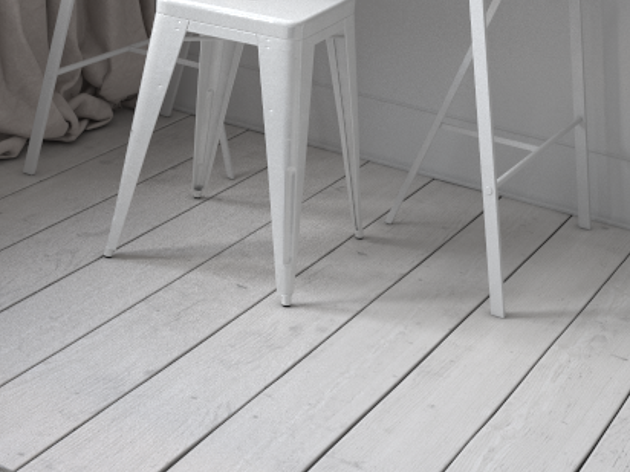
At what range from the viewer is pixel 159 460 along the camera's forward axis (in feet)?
6.68

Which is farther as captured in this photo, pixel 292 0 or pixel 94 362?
pixel 292 0

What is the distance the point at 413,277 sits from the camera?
275 cm

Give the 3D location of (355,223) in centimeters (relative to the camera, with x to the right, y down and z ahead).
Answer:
(9, -3, 291)

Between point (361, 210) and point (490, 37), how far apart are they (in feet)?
1.65

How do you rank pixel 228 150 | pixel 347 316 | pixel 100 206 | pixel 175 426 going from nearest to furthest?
pixel 175 426
pixel 347 316
pixel 100 206
pixel 228 150

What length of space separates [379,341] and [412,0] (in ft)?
3.42

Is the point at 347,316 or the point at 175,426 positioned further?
the point at 347,316

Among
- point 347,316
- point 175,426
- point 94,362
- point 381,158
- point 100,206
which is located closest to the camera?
point 175,426

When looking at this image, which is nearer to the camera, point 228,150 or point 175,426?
point 175,426

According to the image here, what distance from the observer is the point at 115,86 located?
3.36m

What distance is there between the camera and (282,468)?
2.05 meters

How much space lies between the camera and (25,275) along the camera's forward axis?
2.58 metres

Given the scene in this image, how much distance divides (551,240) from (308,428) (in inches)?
40.8

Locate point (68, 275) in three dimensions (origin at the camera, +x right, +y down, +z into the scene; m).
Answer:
(-0.48, 0.08, 2.61)

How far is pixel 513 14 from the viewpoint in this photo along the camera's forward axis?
3.09 meters

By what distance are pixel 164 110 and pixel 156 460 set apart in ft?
5.38

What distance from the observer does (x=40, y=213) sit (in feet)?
9.40

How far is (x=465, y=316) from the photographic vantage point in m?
2.61

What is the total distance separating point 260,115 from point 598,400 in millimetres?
1429

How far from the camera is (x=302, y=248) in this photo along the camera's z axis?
9.28ft

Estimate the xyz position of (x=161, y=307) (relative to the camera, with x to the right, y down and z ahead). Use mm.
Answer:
(-286, 134, 2511)

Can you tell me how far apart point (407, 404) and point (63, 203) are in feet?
3.35
